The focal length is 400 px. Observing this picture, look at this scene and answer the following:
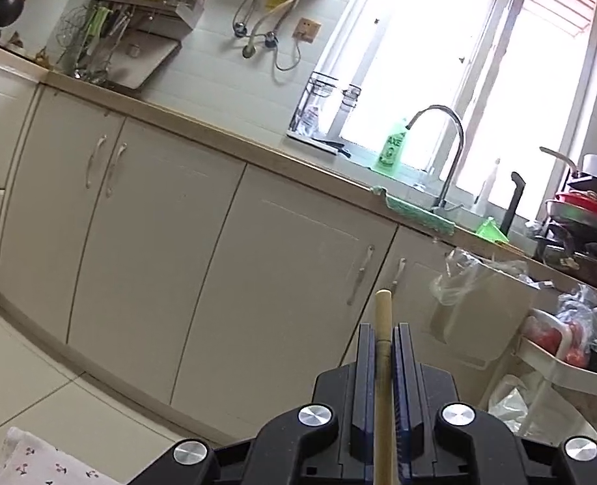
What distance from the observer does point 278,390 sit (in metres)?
0.94

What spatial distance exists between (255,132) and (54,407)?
113.5cm

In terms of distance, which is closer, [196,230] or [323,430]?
[323,430]

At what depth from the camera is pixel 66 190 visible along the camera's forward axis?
98.7 cm

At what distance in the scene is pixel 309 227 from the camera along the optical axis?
2.952 feet

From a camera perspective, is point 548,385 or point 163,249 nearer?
point 548,385

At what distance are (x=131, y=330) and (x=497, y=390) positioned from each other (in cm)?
90.6

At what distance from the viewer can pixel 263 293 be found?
3.037ft

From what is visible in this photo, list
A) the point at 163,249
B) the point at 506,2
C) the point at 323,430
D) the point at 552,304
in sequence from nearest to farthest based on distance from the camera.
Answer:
the point at 323,430 → the point at 552,304 → the point at 163,249 → the point at 506,2

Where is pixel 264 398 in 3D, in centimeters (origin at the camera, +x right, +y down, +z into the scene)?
(-9.5, 38.5, 94.9)

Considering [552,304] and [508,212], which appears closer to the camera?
[552,304]

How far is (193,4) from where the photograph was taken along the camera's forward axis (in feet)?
4.52

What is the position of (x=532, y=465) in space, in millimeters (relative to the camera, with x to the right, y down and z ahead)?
(45, 46, 62)

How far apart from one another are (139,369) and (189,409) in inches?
6.68

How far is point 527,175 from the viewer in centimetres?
141.6

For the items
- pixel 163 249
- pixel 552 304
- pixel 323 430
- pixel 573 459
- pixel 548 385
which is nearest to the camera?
pixel 573 459

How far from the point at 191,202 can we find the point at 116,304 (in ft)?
1.15

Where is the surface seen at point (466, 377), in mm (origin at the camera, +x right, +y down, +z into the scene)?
(374, 314, 827)

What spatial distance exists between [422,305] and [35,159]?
1.15m

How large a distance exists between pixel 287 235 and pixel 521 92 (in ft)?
4.05

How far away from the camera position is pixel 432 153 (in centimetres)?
144.8

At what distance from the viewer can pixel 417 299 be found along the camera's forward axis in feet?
2.81

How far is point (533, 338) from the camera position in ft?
2.32
